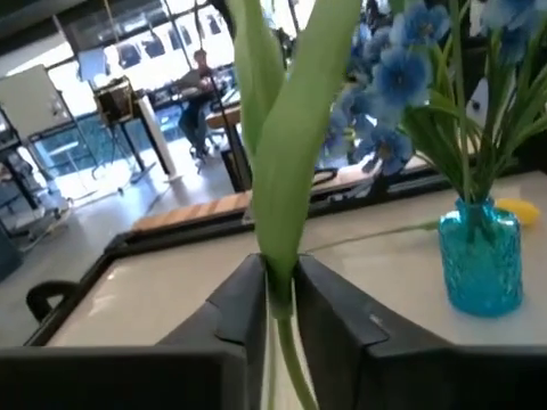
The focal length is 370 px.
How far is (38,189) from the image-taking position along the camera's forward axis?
3991mm

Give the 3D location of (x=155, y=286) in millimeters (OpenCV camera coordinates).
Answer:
(-185, 127, 563)

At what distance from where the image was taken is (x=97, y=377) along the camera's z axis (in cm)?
3.4

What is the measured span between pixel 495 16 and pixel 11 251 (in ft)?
11.653

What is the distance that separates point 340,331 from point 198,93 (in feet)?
12.636

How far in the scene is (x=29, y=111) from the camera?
3.876 meters

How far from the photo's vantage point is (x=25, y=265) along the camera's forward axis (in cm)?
286.7

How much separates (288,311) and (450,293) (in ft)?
1.030

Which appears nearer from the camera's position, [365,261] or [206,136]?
[365,261]

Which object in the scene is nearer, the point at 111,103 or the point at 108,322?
the point at 108,322

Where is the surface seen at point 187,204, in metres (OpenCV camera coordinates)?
(-0.726, -0.005, 3.054)

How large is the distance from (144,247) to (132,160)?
376.8 centimetres

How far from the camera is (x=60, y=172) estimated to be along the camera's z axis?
13.737ft

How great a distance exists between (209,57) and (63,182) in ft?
7.439

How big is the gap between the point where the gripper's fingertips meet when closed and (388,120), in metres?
0.146

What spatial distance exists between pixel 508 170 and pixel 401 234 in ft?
0.625

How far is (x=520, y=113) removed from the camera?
0.855 ft

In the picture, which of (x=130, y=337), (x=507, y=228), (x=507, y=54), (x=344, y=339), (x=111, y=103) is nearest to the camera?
(x=344, y=339)

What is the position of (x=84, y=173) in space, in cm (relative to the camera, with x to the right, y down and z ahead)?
(-223.1, -37.1, 419.4)

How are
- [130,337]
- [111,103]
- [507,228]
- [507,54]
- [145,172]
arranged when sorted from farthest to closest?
[145,172]
[111,103]
[130,337]
[507,228]
[507,54]

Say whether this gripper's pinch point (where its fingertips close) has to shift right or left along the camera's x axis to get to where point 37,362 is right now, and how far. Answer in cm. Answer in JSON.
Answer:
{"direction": "left", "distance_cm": 2.4}

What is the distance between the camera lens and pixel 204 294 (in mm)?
508

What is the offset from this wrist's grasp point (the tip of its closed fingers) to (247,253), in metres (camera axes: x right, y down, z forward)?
(-0.043, 0.055, 0.461)

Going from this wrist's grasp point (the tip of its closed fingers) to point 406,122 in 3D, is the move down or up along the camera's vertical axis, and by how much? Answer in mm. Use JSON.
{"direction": "up", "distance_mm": 83}

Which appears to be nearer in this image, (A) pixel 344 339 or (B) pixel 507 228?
(A) pixel 344 339

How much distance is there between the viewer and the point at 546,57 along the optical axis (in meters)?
0.246

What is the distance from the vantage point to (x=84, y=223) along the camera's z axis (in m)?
3.387
